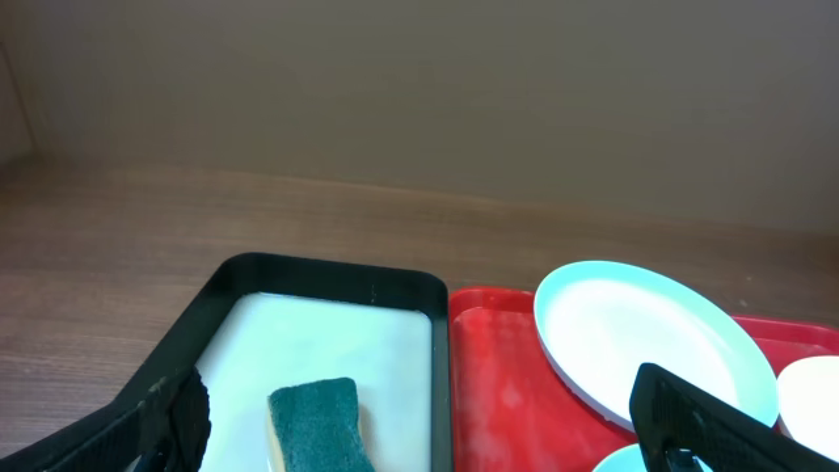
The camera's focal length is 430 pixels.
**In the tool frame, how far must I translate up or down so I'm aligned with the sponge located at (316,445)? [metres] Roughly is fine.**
0.13 metres down

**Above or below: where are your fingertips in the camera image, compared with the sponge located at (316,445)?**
above

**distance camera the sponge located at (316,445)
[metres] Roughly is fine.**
0.23 metres

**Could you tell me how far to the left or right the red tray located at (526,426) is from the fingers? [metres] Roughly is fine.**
0.07 metres right

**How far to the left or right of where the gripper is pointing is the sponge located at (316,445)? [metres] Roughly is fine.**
0.06 metres left

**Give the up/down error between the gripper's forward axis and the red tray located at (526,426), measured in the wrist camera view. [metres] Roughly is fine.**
0.17 metres down

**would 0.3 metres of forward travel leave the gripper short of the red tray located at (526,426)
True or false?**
false

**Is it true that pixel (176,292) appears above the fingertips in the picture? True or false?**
true

